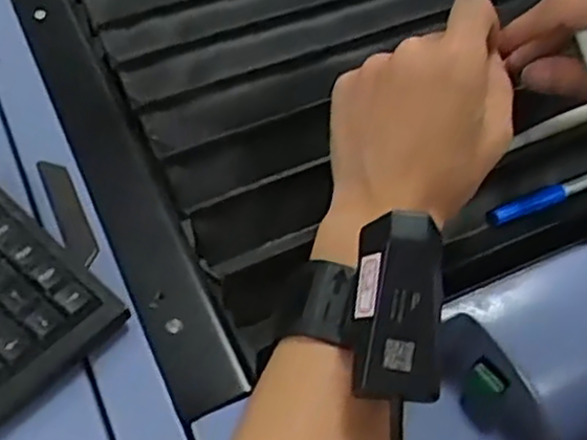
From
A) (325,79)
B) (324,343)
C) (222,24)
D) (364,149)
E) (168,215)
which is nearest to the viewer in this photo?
(324,343)

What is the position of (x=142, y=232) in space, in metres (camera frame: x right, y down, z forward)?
(-0.083, 0.007, 0.417)

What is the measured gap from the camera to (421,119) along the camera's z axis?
35.2 centimetres

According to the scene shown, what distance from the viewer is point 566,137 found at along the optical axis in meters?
0.469

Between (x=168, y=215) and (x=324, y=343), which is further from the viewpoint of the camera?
(x=168, y=215)

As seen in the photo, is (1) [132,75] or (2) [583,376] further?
(1) [132,75]

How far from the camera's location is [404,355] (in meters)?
0.277

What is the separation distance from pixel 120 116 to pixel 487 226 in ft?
0.778

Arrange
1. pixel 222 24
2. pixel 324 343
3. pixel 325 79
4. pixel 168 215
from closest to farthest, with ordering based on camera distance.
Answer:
pixel 324 343
pixel 168 215
pixel 325 79
pixel 222 24

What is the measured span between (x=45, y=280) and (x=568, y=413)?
0.971 feet

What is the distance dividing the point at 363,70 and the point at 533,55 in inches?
4.12

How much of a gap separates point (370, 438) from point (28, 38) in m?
0.378

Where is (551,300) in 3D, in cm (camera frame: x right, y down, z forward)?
(14.3, 4.4, 41.3)

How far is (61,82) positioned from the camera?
49.6 cm

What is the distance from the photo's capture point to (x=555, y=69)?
15.93 inches

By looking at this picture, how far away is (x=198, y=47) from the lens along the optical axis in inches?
19.92

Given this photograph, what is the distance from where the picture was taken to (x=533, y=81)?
1.348 feet

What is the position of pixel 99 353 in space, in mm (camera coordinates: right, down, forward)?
(-95, 65, 370)

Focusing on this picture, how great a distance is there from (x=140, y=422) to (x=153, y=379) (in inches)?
0.84

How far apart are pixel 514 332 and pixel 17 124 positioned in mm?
324

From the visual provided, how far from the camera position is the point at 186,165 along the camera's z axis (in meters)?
0.453

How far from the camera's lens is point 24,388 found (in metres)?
0.348
